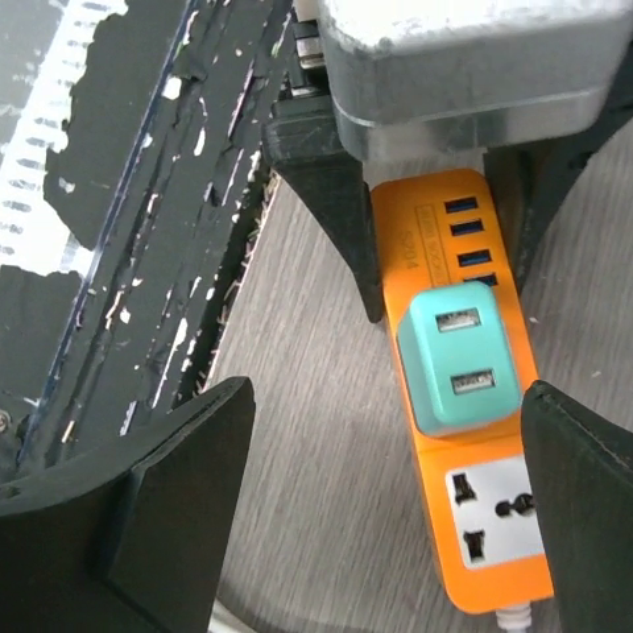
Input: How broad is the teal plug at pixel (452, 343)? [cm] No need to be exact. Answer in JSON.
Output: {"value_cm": 3}
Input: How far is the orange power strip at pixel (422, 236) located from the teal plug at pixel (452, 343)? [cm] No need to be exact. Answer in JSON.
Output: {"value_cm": 6}
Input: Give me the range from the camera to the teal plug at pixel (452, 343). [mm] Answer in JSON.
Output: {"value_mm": 163}
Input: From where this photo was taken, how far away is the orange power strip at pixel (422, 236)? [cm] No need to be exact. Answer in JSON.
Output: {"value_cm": 21}
